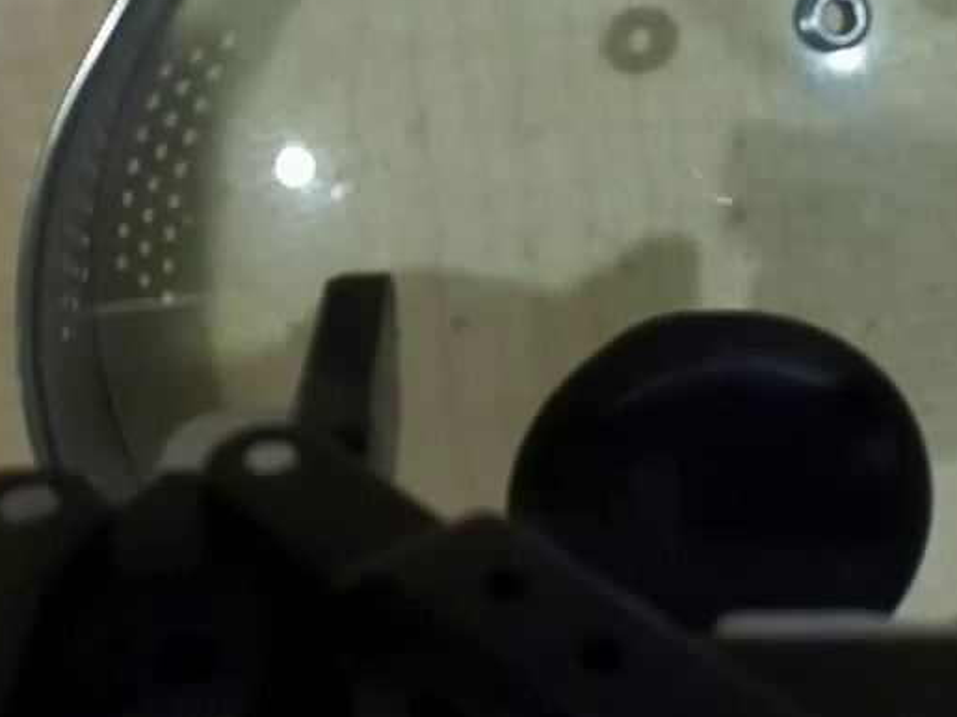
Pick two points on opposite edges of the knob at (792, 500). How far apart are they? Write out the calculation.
True size ≈ 5.0 cm
Endpoints: (576, 370), (916, 574)
Size in pixels = sqrt((916 - 576)^2 + (574 - 370)^2) = 397 px
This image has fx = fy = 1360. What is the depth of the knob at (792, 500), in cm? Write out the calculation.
Distance from the camera = focal length * true size / size in pixels = 1360 * 5.0 / 397 = 17.1 cm
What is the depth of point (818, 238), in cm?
24.7
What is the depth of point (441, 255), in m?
0.246
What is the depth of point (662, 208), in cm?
24.4
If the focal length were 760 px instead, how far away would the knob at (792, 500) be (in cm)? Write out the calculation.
Distance from the camera = focal length * true size / size in pixels = 760 * 5.0 / 397 = 9.6 cm
